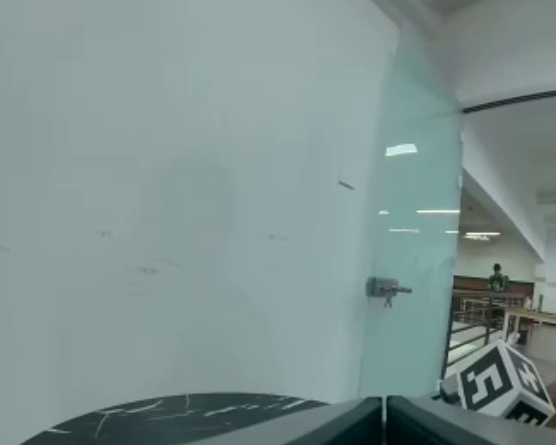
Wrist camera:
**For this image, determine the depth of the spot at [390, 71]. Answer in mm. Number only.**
1087

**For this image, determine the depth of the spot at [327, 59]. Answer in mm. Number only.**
941

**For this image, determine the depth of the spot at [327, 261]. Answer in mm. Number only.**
908

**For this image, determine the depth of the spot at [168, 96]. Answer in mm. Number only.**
731

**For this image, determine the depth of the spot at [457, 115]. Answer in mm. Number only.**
1355

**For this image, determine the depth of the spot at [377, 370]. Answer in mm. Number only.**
959

